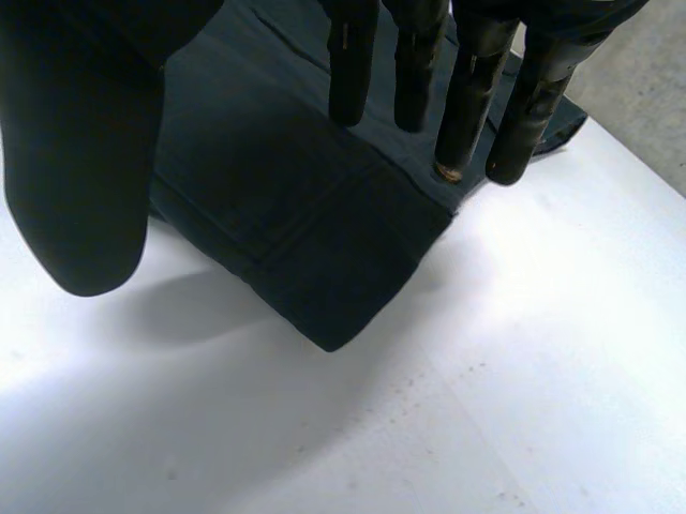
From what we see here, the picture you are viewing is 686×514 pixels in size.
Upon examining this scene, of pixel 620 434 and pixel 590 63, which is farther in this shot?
pixel 590 63

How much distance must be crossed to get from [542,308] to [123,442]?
0.670 feet

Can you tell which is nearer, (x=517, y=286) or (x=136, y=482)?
(x=136, y=482)

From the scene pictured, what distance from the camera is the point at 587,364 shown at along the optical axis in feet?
0.700

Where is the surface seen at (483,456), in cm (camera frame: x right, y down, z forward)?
(5.4, 7.5, 15.5)

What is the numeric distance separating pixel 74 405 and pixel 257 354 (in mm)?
54

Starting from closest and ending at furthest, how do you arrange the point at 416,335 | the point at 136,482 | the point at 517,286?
the point at 136,482 → the point at 416,335 → the point at 517,286

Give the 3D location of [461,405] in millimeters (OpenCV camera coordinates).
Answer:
(48, 60, 166)

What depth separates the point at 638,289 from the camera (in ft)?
0.946

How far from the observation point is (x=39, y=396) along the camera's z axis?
0.113m

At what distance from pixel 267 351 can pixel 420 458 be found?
64 mm

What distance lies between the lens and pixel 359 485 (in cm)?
13.1

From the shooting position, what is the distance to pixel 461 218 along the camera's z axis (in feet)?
0.822

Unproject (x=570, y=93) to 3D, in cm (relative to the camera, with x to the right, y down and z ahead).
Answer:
(32.9, -22.8, 59.6)

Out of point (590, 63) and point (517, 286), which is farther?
point (590, 63)

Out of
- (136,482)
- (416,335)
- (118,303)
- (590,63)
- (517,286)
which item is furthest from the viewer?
(590,63)

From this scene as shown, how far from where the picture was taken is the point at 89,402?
0.116 meters

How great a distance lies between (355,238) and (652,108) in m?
0.558

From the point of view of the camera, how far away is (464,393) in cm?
17.0

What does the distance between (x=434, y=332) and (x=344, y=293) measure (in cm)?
4.9

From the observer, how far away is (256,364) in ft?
0.464

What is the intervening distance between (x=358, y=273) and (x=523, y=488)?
100mm

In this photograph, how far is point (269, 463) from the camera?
124 millimetres
